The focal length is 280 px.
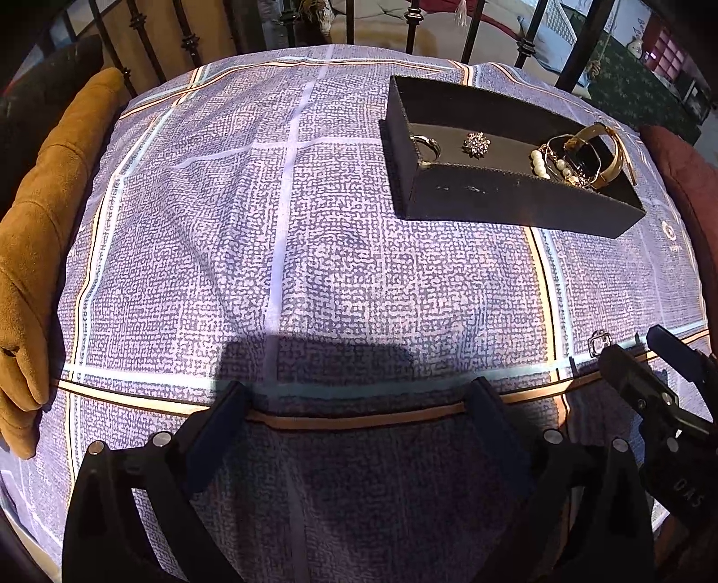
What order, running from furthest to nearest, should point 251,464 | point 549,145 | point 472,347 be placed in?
point 549,145
point 472,347
point 251,464

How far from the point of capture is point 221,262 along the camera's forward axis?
5.09 inches

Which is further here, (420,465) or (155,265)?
(155,265)

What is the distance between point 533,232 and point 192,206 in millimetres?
215

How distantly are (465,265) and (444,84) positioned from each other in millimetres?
127

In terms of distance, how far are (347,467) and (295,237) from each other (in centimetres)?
11.1

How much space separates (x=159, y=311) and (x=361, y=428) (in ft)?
0.39

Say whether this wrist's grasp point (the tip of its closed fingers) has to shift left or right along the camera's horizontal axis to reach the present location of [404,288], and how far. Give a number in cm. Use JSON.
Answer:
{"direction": "right", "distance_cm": 2.2}

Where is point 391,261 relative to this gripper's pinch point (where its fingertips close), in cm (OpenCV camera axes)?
(1.6, -5.5, 0.4)

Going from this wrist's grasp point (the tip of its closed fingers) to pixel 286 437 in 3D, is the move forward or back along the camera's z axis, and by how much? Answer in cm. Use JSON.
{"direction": "back", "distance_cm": 2.7}

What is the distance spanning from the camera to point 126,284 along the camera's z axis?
125 mm

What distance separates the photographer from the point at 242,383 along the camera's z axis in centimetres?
11.1

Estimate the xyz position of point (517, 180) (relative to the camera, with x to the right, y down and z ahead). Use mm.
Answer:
(78, -60, 110)

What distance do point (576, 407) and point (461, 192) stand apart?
13.4cm

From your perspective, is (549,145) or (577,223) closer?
(577,223)

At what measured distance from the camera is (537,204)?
0.415 ft

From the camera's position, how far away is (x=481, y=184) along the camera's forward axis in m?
0.12

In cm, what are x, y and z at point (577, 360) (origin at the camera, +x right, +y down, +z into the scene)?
(12.9, 3.4, 12.2)

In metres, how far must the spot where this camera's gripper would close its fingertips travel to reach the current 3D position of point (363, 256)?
0.06

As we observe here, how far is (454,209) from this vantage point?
134 millimetres

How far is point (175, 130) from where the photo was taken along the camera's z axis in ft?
0.56

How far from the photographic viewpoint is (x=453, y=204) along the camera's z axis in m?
0.13

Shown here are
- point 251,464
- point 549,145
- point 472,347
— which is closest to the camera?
point 251,464

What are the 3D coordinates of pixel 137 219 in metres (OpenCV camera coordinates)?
(-0.154, -0.058, 0.139)

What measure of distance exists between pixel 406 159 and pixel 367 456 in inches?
5.45

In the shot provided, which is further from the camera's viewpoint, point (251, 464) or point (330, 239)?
point (330, 239)

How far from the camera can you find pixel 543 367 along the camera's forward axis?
0.398 feet
